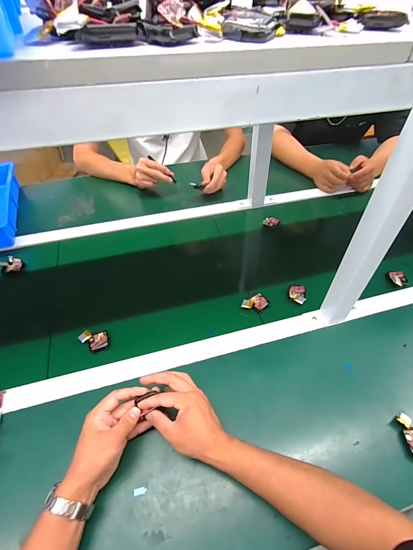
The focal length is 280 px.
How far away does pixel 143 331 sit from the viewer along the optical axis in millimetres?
545

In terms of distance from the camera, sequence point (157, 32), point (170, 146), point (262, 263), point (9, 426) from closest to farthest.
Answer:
point (157, 32) < point (9, 426) < point (262, 263) < point (170, 146)

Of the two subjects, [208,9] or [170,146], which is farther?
[170,146]

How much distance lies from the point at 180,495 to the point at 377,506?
0.25 m

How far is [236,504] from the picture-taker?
336mm

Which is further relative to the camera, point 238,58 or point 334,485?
point 334,485

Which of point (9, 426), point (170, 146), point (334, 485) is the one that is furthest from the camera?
point (170, 146)

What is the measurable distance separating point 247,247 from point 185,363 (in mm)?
544

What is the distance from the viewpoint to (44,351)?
52.2 centimetres

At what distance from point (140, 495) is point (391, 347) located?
489 millimetres

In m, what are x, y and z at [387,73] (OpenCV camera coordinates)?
(0.177, -0.191, 0.284)

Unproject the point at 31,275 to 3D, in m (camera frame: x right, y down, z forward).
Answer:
(-0.686, 0.022, 1.164)

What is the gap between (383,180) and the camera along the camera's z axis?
0.36m

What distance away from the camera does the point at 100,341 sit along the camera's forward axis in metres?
0.52

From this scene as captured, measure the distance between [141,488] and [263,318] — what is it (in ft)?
1.17

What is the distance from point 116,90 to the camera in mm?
244

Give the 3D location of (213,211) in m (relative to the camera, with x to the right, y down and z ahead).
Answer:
(0.027, -0.173, 0.846)

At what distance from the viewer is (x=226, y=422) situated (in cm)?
42.5

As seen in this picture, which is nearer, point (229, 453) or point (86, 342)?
point (229, 453)

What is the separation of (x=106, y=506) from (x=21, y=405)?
0.22 metres

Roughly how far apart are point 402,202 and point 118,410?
0.48m

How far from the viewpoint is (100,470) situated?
0.33m

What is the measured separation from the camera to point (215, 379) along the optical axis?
0.47m
